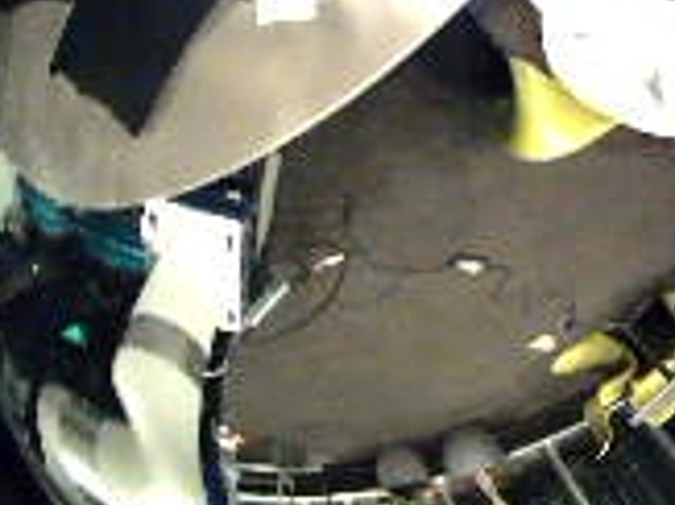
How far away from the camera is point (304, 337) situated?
166.8 centimetres

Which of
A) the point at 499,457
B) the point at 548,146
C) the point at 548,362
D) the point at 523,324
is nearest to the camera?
the point at 548,146

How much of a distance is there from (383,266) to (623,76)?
46.27 inches

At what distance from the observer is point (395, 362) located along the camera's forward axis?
1.81 meters

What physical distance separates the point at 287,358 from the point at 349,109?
1.33m

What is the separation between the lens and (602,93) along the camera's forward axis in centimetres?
29.9

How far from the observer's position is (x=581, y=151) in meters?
0.95

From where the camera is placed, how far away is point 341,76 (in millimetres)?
234

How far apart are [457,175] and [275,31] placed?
99.6 cm

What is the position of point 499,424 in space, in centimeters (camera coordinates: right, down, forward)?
(133.0, 176.6, 268.1)

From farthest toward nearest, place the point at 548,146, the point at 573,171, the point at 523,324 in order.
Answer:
the point at 523,324 > the point at 573,171 > the point at 548,146

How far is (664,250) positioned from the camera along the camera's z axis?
132.7 cm

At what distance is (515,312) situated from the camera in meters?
1.59

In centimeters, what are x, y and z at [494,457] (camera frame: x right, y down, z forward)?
(110.2, 188.5, 236.0)

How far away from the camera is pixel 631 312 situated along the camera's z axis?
68.77 inches

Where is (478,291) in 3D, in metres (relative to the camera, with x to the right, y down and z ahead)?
(0.665, 0.218, 1.464)

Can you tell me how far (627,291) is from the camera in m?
1.57

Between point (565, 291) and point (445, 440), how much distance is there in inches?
75.62

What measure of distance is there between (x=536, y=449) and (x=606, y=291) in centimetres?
224.4

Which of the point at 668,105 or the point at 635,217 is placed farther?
the point at 635,217

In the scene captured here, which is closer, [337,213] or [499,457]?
[337,213]

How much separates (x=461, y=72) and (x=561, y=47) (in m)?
0.65

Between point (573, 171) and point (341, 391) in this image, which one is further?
point (341, 391)
